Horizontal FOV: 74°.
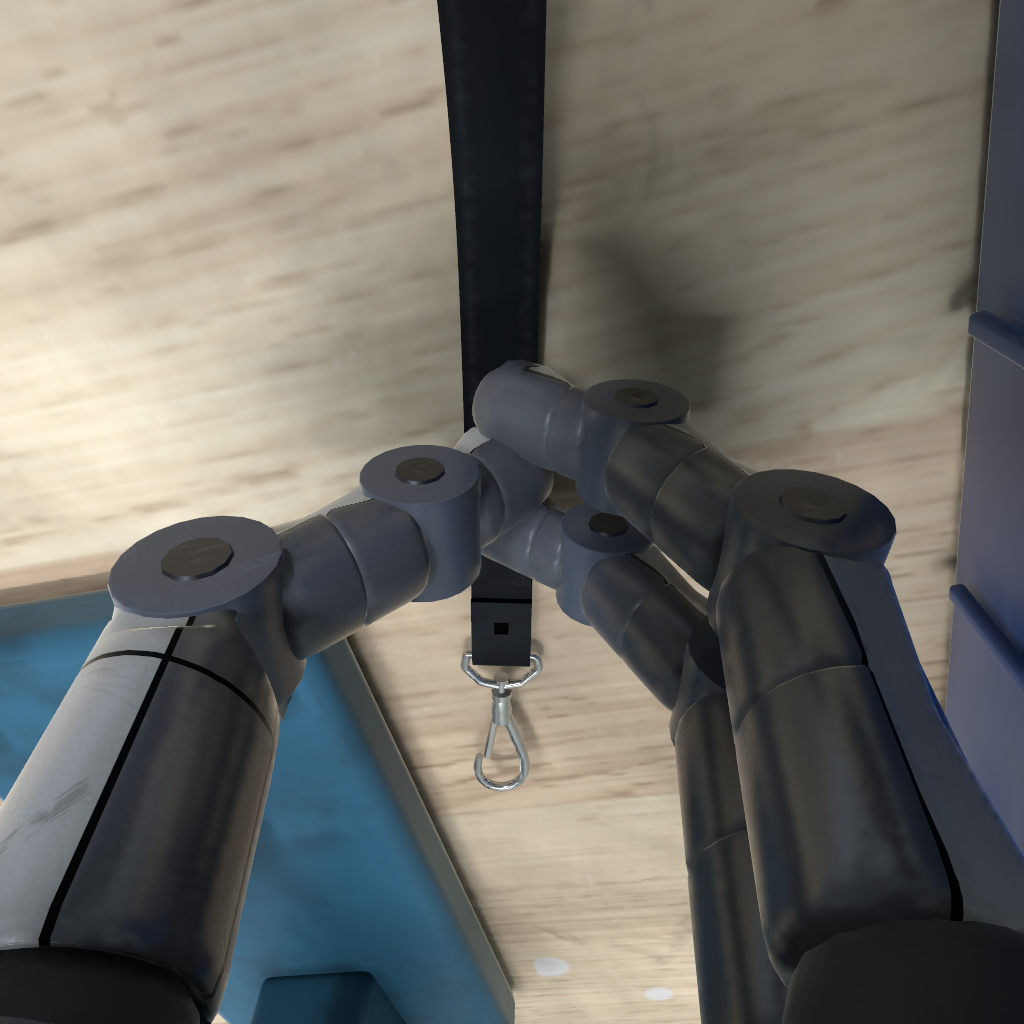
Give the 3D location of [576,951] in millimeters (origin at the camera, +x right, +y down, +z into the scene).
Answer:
(23, 160, 247)

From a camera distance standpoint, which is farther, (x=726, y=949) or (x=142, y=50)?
(x=142, y=50)

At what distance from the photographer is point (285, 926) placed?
19.9 cm

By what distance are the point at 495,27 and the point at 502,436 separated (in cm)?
5.5

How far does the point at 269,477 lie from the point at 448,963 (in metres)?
0.164

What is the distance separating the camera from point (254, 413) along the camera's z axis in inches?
5.23

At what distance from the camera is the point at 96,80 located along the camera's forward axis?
10.3 centimetres

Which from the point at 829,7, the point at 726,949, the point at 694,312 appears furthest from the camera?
the point at 694,312

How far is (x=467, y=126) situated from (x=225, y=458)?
0.262 ft

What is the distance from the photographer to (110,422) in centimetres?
13.5

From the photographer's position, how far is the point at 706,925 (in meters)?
0.066

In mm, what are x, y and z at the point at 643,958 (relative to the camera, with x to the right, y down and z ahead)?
(48, 163, 248)

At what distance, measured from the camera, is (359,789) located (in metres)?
0.163

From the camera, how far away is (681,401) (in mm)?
102

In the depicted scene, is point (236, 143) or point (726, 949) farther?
point (236, 143)

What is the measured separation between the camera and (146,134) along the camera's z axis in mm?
107

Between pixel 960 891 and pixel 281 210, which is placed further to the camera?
pixel 281 210

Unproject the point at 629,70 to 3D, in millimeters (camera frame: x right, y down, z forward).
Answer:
(17, -65, 100)

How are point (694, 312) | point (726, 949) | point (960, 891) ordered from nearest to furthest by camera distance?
point (960, 891) → point (726, 949) → point (694, 312)

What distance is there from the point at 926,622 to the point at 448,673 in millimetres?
113

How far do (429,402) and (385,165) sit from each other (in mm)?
41

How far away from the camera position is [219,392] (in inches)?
5.14

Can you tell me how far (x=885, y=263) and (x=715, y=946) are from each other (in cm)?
10.6
